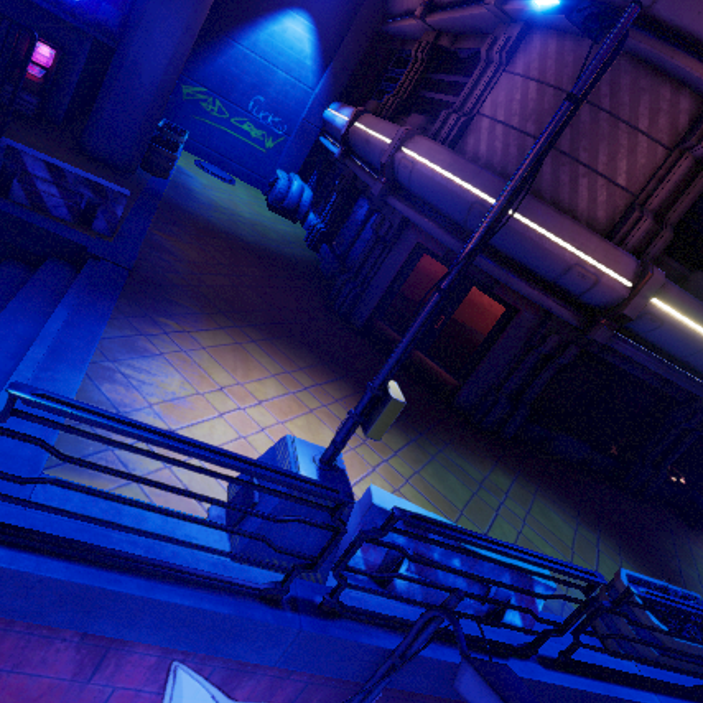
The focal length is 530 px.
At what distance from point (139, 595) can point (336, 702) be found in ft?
9.49

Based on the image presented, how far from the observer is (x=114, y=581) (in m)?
4.01

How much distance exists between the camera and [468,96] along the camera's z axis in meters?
11.9

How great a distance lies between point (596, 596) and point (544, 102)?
28.8 ft

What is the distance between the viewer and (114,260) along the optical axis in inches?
346

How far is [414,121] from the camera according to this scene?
1414 centimetres

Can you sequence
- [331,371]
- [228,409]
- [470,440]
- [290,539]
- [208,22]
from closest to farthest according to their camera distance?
1. [290,539]
2. [228,409]
3. [331,371]
4. [470,440]
5. [208,22]

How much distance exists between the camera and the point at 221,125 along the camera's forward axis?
782 inches

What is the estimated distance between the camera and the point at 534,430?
13001 mm

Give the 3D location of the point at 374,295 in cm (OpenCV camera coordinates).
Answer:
(54, -144, 1300)

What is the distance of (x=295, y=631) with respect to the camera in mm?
4635

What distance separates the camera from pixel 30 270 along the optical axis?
8.64m

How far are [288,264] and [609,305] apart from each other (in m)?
8.15

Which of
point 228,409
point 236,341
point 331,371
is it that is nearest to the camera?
point 228,409

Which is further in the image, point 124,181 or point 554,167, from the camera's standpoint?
point 124,181

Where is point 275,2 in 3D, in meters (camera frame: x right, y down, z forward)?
(-2.81, -12.91, 18.13)

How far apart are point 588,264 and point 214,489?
7797mm

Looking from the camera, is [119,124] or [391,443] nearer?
[391,443]

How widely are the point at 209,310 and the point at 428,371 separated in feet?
18.3

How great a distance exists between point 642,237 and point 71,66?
1454cm

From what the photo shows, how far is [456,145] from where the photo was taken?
1171cm

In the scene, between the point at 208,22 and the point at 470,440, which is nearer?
the point at 470,440

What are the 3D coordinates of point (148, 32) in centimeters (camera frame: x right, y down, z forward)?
(-496, -782, 1190)
